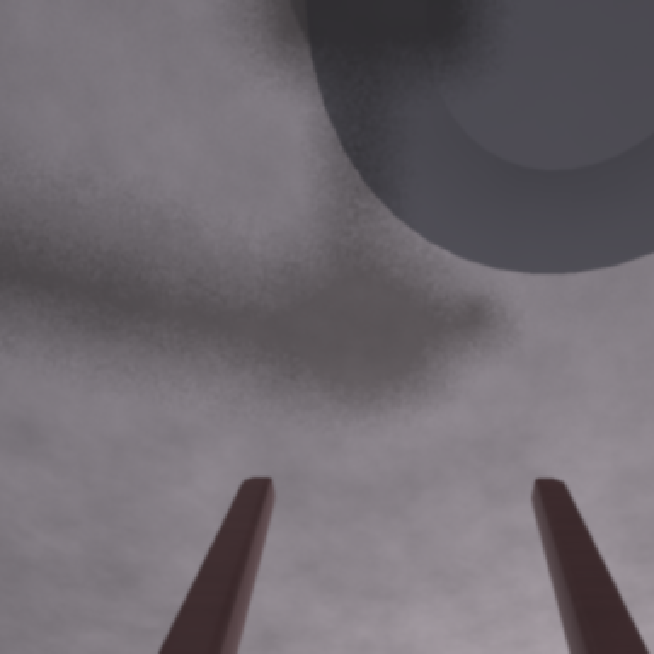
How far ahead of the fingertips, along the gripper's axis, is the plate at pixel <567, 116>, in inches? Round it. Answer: approximately 4 inches
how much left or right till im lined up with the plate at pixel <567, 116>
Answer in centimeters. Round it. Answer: right: 6 centimeters
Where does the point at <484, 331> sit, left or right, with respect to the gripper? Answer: right
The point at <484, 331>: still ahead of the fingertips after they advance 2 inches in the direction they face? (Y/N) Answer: Y
